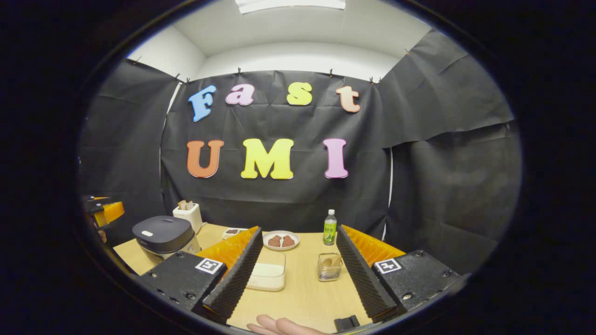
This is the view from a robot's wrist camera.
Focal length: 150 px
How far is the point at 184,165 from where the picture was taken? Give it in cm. Approx. 87.1 cm
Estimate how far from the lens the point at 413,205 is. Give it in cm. Approx. 66.7 cm
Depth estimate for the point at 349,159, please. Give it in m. Approx. 1.001 m
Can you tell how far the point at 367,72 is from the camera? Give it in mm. Approx. 1024 mm
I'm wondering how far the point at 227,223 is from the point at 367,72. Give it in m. Approx. 1.932 m
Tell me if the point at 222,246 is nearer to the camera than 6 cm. No
